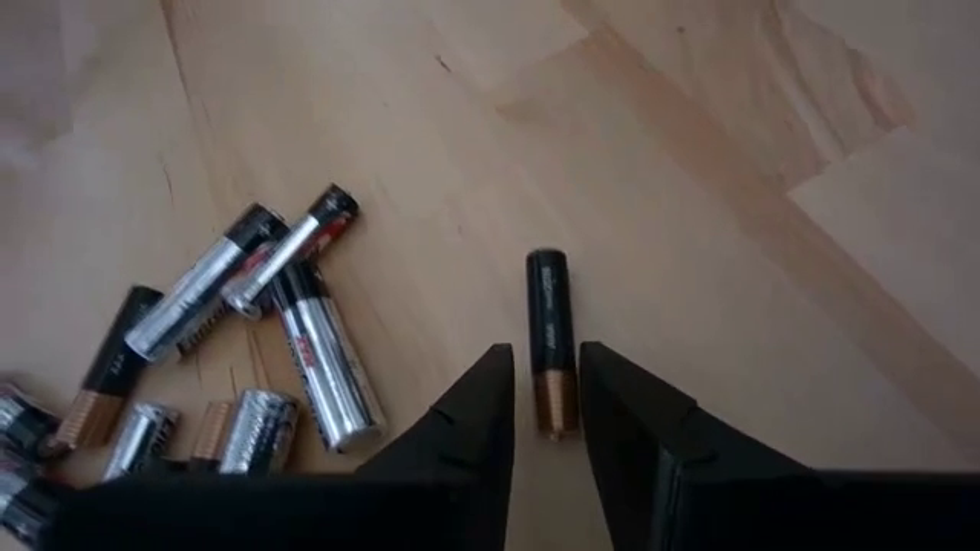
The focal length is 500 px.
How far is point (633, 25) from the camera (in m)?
0.156
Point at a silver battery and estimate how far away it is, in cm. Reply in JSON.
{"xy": [150, 421], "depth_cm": 12.1}
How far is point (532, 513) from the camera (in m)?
0.104
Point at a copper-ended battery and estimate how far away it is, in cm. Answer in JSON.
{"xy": [548, 300], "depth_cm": 11.3}
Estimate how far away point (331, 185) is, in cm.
14.0
